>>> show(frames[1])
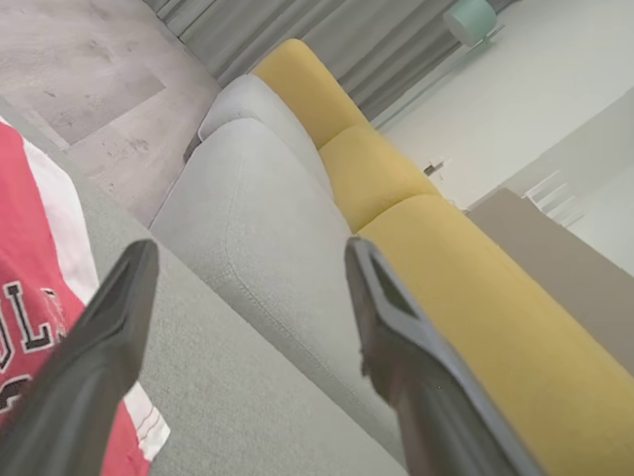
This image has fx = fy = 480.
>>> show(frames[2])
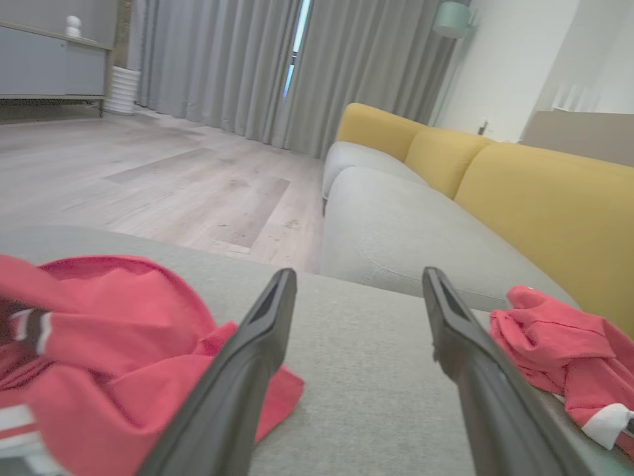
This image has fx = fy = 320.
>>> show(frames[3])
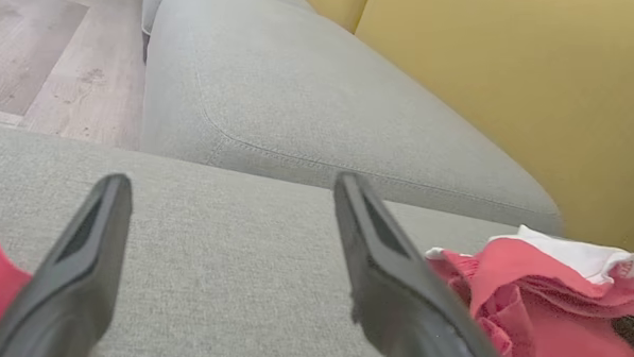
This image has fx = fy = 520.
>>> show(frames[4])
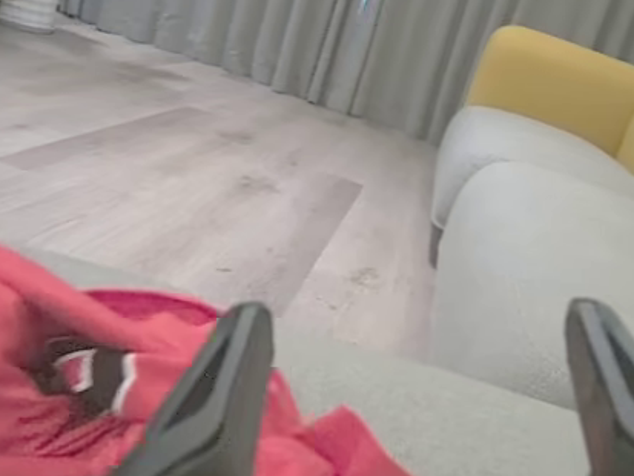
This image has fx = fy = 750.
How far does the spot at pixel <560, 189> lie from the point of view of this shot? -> 134 cm
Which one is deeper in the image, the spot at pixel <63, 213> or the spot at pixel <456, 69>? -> the spot at pixel <456, 69>
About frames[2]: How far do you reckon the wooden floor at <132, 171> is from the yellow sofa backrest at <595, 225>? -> 186 cm
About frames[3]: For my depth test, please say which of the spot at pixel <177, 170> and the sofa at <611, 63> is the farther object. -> the sofa at <611, 63>
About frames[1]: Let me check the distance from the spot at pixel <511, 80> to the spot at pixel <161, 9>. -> 230 cm
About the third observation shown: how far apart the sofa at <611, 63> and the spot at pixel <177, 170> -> 73 cm
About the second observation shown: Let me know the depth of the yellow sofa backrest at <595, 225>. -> 73 cm
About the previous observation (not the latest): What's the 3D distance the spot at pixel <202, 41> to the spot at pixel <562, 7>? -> 62 cm
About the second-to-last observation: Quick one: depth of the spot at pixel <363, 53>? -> 117 cm
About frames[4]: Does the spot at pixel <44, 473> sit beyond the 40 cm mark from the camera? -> no
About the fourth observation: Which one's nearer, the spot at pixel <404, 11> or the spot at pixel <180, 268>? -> the spot at pixel <180, 268>
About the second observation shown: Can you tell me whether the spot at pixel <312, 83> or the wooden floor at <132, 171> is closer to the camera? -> the wooden floor at <132, 171>
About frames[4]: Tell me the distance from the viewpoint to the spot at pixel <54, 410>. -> 25 cm
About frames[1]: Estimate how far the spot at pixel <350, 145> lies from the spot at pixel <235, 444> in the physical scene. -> 228 cm
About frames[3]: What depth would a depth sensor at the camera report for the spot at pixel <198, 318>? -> 24 cm
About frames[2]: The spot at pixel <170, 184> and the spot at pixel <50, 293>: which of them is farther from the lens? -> the spot at pixel <170, 184>
